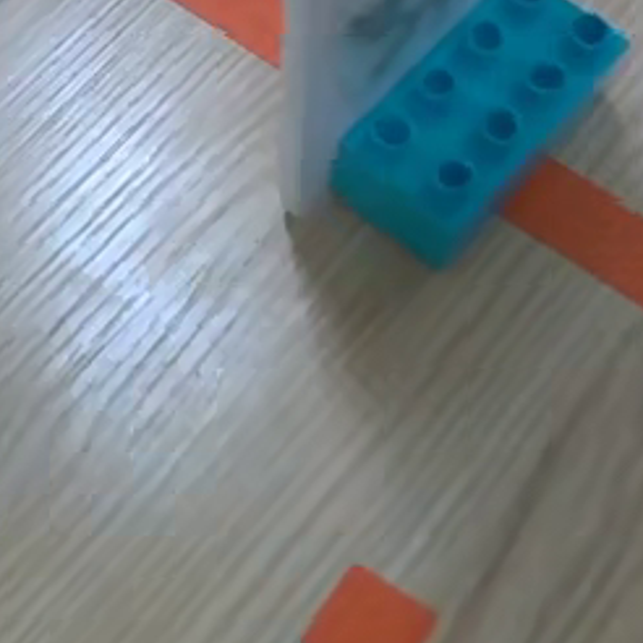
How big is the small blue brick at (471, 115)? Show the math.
Real size ≈ 6.5 cm
Endpoints: (375, 224), (571, 3)
Size in pixels = √((571 − 375)² + (224 − 3)²) = 295 px
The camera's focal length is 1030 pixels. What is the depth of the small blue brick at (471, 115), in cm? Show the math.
Distance from the camera = focal length × real size ÷ size in pixels = 1030 × 6.5 ÷ 295 = 22.7 cm
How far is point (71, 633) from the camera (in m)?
0.201
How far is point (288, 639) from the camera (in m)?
0.199
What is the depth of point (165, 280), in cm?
22.8
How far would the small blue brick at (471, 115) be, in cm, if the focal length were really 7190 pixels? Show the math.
Distance from the camera = focal length × real size ÷ size in pixels = 7190 × 6.5 ÷ 295 = 158.4 cm
